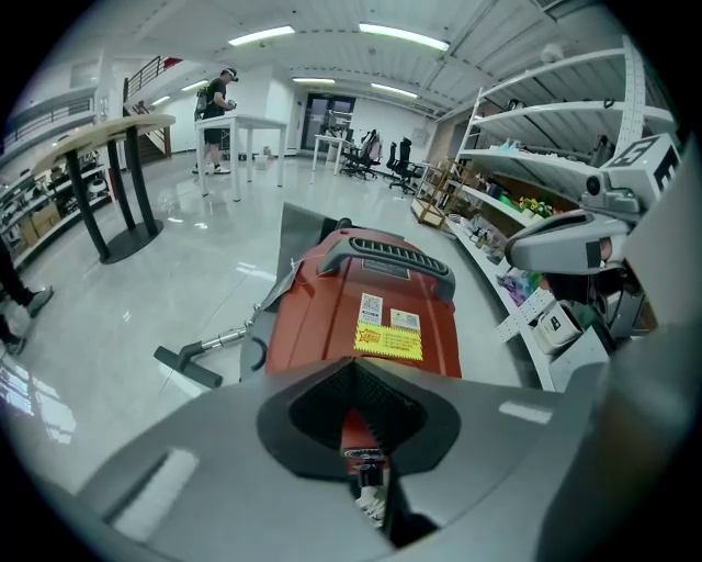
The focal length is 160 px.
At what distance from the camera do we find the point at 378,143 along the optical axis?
3049mm

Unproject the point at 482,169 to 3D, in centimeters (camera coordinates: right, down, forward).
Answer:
(188.1, -151.6, 169.8)

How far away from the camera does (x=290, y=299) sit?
0.514 ft

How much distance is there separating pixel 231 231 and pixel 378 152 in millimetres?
3735

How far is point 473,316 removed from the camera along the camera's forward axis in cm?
78.9

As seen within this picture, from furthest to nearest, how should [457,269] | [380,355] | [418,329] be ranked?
[457,269]
[418,329]
[380,355]

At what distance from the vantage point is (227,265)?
27.32 inches

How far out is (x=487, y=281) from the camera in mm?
1159

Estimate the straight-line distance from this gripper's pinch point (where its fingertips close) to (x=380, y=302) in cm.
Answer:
5.9

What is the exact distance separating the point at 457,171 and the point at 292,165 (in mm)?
3507

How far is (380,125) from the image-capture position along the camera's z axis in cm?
393.2

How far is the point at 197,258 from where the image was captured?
2.209 ft

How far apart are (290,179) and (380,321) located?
272.3 cm

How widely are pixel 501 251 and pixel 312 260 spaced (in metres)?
1.645

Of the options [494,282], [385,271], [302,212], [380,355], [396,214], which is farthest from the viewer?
[396,214]

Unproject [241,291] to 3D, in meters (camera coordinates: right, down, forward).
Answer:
(-0.440, 0.061, 0.606)

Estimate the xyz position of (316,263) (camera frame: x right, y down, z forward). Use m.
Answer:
(-0.036, -0.014, 0.178)

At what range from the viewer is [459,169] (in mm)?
1717

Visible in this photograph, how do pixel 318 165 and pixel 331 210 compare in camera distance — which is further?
pixel 318 165

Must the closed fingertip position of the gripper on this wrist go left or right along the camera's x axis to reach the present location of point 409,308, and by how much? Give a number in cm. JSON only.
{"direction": "right", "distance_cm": 5.3}

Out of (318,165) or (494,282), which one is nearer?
(494,282)

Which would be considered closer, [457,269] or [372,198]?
[457,269]

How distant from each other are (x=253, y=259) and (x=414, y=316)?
0.825 m

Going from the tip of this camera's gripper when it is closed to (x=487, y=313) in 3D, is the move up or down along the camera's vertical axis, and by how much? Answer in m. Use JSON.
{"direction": "down", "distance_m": 0.177}

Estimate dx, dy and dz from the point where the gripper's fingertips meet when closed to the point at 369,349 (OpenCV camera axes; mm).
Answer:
(8, 5, 14)

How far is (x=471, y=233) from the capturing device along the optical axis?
1.353 metres

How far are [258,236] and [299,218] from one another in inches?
29.97
